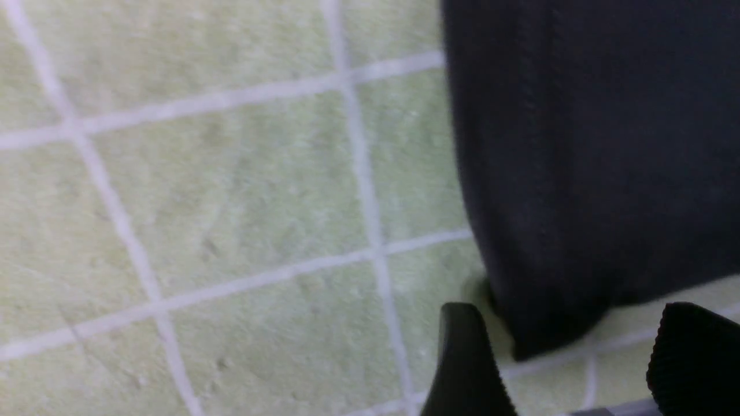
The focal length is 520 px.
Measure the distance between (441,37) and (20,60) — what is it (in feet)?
0.22

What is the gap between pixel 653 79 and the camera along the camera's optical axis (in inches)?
4.07

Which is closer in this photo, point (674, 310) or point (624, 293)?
point (674, 310)

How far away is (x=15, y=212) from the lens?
0.315ft

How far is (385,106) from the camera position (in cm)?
9.6

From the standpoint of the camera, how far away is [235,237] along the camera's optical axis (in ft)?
0.35

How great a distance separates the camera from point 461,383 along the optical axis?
0.286 feet

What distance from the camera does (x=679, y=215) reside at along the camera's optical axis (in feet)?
0.40

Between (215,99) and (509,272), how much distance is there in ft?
0.25

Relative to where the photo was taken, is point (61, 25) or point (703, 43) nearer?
point (61, 25)

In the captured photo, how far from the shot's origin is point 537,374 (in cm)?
14.7

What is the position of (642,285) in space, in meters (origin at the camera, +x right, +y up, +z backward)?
(0.069, -0.018, -0.133)

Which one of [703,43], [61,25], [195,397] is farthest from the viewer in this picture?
[195,397]

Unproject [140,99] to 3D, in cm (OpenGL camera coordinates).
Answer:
(-3.9, 1.9, -8.8)

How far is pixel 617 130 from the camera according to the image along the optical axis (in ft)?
0.36

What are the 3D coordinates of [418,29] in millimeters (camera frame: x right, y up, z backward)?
(8, 32, -90)

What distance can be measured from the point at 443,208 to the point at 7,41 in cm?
8.1

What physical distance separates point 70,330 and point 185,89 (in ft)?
0.20

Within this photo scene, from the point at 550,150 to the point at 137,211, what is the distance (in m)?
0.08

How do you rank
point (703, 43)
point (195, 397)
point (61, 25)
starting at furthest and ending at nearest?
point (195, 397)
point (703, 43)
point (61, 25)

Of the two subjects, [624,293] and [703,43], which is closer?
[703,43]

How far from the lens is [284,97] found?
92 millimetres
